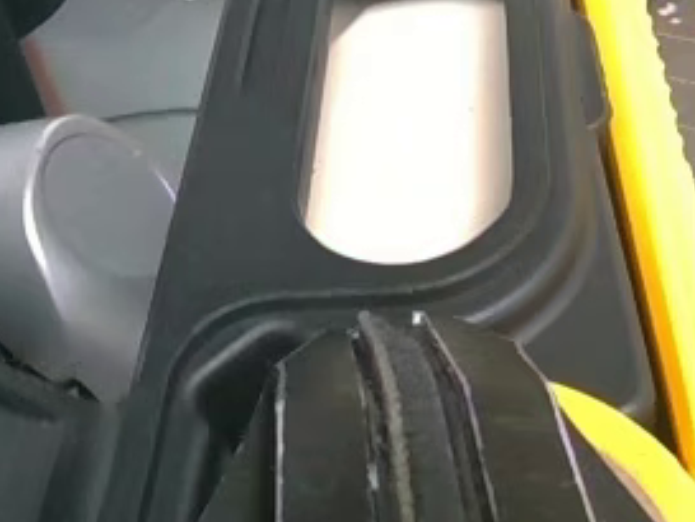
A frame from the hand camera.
**Question:** Taking depth into account, what's the distance between pixel (x=322, y=390) and pixel (x=141, y=375)?
A) 19 millimeters
B) 89 millimeters
C) 41 millimeters
D) 193 millimeters
**Answer:** C) 41 millimeters

**Question:** Tell me the distance between the camera and pixel (x=34, y=248).
A) 497 millimeters
B) 319 millimeters
**Answer:** B) 319 millimeters

**Question:** Would you say pixel (x=314, y=225) or pixel (x=408, y=365) is farther from the camera?
A) pixel (x=408, y=365)
B) pixel (x=314, y=225)
**Answer:** B) pixel (x=314, y=225)

